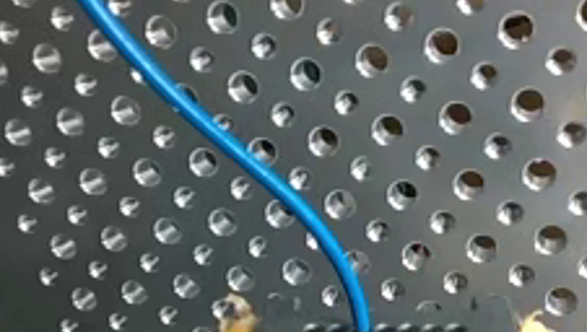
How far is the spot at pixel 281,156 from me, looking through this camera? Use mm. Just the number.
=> 238
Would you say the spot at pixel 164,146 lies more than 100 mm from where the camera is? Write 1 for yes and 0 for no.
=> 1
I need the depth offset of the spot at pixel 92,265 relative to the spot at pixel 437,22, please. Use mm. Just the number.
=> 60
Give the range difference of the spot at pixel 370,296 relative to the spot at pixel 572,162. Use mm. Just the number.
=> 32
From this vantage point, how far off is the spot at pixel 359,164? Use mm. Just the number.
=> 234
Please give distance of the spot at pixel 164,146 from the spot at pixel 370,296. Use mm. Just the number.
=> 79
